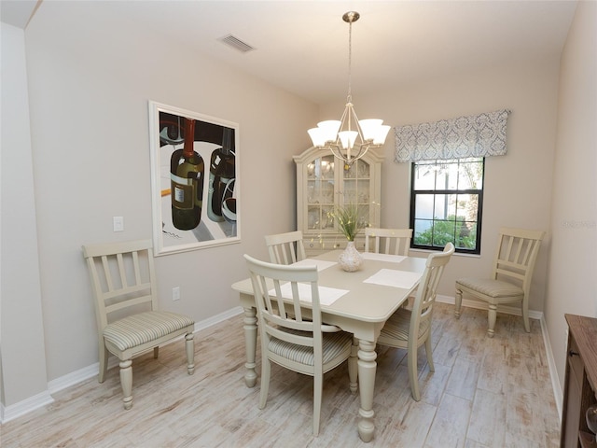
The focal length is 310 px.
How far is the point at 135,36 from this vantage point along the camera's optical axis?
2.51 meters

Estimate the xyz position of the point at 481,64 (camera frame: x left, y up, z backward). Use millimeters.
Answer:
(-1941, 1684, -3334)

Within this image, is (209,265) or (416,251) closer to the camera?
(209,265)

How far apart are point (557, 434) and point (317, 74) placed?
3589 mm

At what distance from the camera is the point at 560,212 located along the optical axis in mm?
2621

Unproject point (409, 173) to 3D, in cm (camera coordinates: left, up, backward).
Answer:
(-143, 66, -406)

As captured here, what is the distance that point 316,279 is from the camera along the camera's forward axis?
1.55m

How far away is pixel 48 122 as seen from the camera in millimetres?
2066

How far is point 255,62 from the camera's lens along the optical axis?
322 centimetres

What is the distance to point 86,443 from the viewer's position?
170 cm

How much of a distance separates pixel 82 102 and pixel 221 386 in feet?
7.34

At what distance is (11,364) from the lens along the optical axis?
1889 millimetres

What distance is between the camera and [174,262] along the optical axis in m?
2.88

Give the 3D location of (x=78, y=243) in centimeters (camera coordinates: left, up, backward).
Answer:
(156, -14, -223)

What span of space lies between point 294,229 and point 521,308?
2709 mm

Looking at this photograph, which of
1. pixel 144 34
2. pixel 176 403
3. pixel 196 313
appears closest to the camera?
pixel 176 403

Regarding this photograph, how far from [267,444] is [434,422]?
97 centimetres

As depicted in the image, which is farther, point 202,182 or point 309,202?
point 309,202

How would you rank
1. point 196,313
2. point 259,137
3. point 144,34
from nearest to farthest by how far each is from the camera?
1. point 144,34
2. point 196,313
3. point 259,137

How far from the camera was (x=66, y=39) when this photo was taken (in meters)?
2.15

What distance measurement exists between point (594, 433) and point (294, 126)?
156 inches

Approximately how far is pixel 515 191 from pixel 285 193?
2.65 metres

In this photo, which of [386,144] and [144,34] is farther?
[386,144]
